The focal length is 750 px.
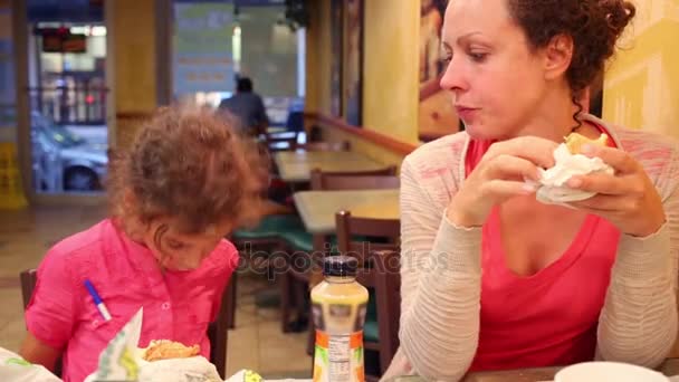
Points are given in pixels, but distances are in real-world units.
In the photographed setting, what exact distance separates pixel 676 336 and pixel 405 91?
12.9 ft

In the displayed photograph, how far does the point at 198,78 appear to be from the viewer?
1052 centimetres

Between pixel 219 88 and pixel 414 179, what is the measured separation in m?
9.53

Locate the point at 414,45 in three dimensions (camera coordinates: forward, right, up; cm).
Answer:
(483, 48, 93)

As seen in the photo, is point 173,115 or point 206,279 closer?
point 173,115

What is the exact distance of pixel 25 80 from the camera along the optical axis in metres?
9.73

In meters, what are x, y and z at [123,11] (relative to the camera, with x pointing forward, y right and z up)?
(9.81, -2.81, 2.33)

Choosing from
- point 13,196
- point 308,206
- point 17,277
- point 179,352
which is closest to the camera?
point 179,352

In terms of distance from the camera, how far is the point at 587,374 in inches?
38.7

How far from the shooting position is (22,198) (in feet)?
31.5

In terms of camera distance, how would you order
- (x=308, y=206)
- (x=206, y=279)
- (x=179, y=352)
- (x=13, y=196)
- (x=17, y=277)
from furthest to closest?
(x=13, y=196) > (x=17, y=277) > (x=308, y=206) > (x=206, y=279) > (x=179, y=352)

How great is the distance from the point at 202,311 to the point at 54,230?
22.5ft

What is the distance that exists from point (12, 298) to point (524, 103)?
4709mm

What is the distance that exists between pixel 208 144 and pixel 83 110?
9.33m

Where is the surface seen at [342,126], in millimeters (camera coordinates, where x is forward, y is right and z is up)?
(8219, 30, 699)

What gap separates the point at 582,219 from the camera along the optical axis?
1.38 metres

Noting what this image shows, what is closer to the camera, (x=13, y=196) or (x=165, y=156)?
(x=165, y=156)

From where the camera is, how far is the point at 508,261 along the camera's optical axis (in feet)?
4.46

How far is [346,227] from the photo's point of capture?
9.57 ft

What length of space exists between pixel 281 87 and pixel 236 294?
21.1 ft

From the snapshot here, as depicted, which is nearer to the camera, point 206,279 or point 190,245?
point 190,245

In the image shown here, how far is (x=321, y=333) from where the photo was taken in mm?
1056

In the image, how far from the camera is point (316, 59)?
1097 centimetres
